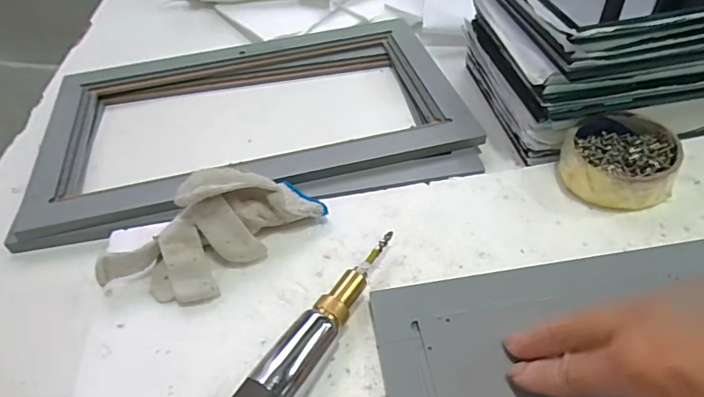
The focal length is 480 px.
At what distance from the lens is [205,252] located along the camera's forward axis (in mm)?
364

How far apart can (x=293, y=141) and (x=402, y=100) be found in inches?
5.21

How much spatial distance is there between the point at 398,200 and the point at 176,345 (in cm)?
20.4

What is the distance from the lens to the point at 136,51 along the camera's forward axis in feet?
2.260

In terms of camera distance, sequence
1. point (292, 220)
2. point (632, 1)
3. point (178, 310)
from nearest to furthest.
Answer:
point (178, 310) → point (292, 220) → point (632, 1)

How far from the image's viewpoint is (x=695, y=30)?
0.381 m

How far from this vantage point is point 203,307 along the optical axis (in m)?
0.349

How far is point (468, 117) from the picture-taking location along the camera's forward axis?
477 millimetres

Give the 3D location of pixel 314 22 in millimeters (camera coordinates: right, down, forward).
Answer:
(-51, -239, 658)

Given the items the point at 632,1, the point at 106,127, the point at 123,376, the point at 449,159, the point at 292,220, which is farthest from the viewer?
the point at 632,1

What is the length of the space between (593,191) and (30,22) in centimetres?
164.8

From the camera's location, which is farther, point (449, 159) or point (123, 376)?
point (449, 159)

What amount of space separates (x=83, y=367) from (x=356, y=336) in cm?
18.2

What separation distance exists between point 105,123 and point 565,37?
0.480 m

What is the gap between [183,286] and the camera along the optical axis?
1.137ft

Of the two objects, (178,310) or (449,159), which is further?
(449,159)

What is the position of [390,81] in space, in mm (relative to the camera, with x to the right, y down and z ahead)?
(46, -137, 571)

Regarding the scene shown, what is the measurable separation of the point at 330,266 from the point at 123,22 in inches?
23.37

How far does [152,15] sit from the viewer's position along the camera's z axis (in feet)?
2.480

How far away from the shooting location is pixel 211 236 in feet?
1.183

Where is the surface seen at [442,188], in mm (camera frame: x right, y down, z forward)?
(79, -9, 420)

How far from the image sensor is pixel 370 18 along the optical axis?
2.130 ft
